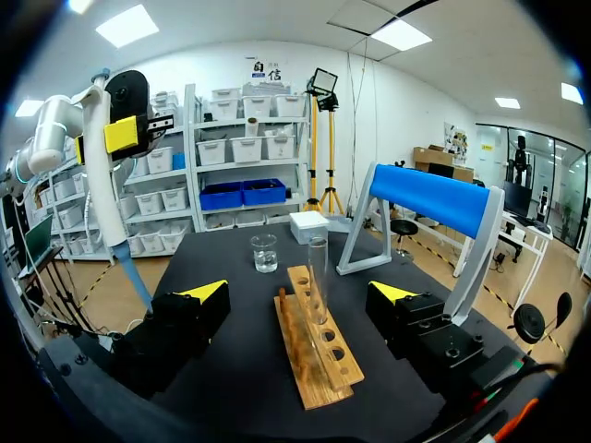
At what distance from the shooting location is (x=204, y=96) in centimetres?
180.6

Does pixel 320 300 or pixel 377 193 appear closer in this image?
pixel 320 300

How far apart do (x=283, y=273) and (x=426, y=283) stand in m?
0.366

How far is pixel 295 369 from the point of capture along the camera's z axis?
0.218 m

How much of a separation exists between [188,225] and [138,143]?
2.068 m

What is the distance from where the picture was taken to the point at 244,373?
21.6cm

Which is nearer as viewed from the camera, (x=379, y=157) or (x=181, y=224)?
(x=181, y=224)

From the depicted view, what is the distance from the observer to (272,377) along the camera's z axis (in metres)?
0.212

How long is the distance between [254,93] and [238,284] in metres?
2.286

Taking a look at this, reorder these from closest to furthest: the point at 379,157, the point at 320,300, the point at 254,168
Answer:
the point at 320,300
the point at 254,168
the point at 379,157

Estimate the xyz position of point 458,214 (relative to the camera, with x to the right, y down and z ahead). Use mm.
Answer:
(219, -2, 203)

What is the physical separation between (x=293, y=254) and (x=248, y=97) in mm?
1669

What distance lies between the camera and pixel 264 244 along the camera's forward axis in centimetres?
49.3

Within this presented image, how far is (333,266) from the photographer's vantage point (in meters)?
0.500

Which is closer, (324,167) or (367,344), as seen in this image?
(367,344)

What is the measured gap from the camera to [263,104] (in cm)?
163.5

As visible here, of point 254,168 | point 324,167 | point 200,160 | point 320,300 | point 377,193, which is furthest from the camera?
point 324,167

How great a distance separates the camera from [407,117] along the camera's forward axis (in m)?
2.644

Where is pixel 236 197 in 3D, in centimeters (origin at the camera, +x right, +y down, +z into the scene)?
(-58.9, -17.1, 176.1)

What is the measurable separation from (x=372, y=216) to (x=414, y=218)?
2.272ft

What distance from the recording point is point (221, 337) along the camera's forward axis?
280 mm

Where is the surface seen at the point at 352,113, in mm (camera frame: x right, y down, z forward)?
(732, -1436, 2374)

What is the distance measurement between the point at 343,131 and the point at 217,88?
1.729 meters
